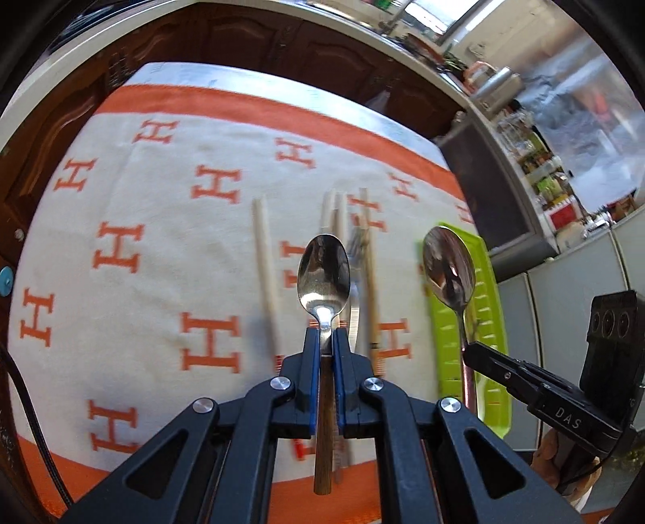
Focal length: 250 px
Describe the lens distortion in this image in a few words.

Strong wide-angle fisheye distortion

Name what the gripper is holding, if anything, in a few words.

A metal spoon

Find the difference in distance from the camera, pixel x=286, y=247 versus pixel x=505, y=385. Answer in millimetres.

106

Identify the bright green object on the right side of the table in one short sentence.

It is a green plastic tray or basket.

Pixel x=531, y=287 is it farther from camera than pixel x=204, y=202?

yes

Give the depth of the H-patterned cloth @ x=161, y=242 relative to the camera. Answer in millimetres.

176

